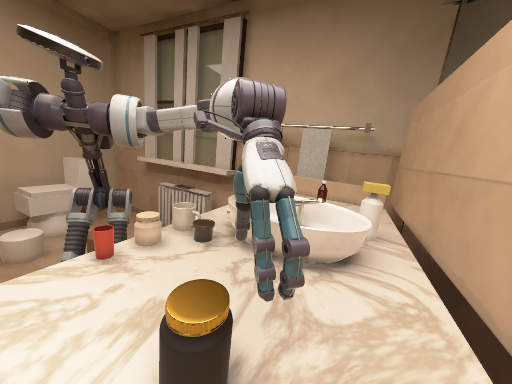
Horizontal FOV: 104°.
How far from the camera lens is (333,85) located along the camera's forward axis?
1.813 meters

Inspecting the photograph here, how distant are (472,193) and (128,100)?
1.276 m

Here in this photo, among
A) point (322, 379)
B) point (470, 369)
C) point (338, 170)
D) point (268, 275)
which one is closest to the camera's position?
point (268, 275)

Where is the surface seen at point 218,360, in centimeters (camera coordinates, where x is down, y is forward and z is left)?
(19.7, 23.5, 4.4)

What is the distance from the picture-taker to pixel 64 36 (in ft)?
8.255

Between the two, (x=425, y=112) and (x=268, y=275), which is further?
(x=425, y=112)

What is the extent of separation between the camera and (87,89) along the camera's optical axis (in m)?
2.815

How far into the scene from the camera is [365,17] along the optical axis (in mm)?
1644

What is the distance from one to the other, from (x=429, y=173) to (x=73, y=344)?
1281 mm

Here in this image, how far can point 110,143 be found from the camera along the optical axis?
106.6 cm

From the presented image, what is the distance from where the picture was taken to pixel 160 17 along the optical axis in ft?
8.257

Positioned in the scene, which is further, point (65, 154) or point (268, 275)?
point (65, 154)

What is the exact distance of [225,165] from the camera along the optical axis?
2296mm

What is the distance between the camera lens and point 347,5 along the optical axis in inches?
66.38

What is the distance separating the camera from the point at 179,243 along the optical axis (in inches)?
25.57

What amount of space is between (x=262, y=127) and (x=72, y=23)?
3.844 m

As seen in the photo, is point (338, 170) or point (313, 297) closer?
point (313, 297)

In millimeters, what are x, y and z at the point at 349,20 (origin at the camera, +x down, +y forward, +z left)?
(-1445, 1694, -788)

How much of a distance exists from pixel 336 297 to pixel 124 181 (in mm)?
3716

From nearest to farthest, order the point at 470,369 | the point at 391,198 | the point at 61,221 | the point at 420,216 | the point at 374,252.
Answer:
the point at 470,369, the point at 374,252, the point at 420,216, the point at 391,198, the point at 61,221

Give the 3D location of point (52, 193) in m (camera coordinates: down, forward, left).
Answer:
(0.017, 2.238, 2.265)

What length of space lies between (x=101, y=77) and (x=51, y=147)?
1212 mm

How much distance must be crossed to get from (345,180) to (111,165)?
137.40 inches
